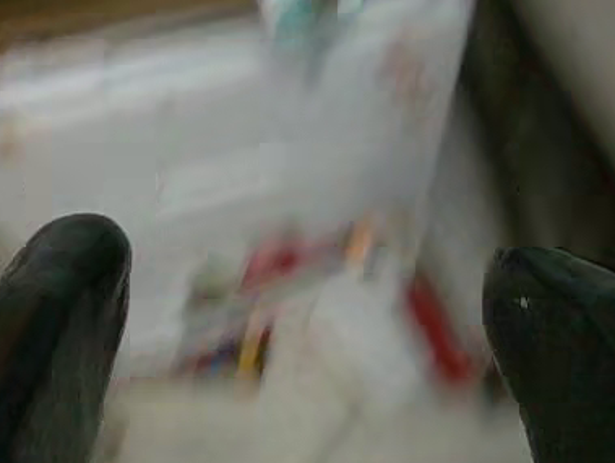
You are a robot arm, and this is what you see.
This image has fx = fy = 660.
Query: hey which is further back, point <396, 293> or point <571, 72>
Result: Point <396, 293>
Query: What depth would a depth sensor at the camera report for point <179, 52>?
Result: 45.3cm
Query: When you look at this picture and think about how far things are from the camera, which would you say is nearer, point <57, 49> or point <215, 161>?
Result: Point <57, 49>
Query: Find the depth of point <159, 397>.
Result: 82.5cm
Query: Tell me the distance from the camera to point <81, 95>.
Result: 45.6cm
